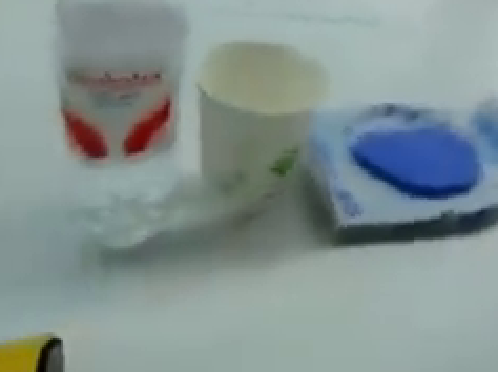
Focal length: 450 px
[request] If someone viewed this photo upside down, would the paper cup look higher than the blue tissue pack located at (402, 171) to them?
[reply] No.
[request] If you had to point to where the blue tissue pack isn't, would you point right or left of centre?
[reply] Left.
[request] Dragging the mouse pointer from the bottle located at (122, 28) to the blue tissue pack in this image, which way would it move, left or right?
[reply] Right.
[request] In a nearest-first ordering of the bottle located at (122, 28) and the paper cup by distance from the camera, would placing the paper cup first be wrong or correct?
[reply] Wrong.
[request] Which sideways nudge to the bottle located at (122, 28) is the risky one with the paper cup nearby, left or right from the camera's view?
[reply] Right.
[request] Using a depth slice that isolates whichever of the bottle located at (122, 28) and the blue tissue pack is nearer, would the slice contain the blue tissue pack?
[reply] No.
